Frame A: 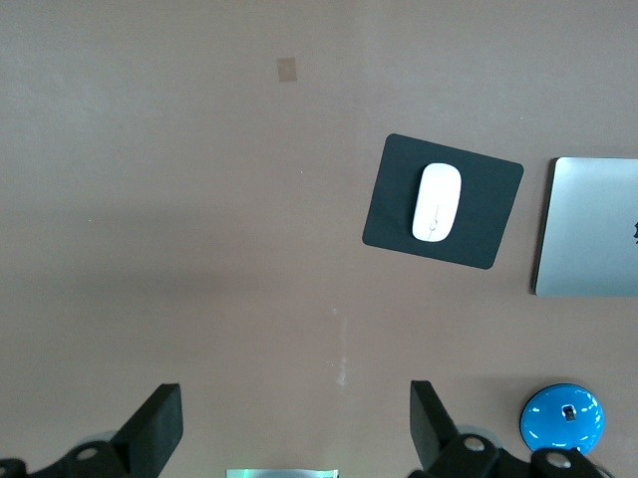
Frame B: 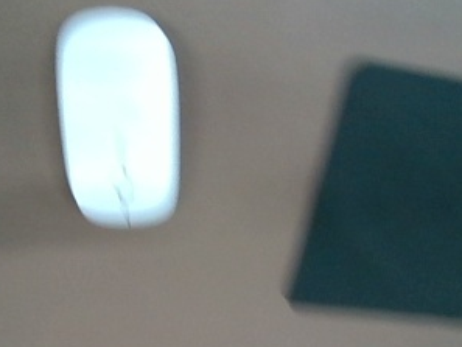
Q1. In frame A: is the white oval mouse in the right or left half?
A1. right

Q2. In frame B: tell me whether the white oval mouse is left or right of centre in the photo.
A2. left

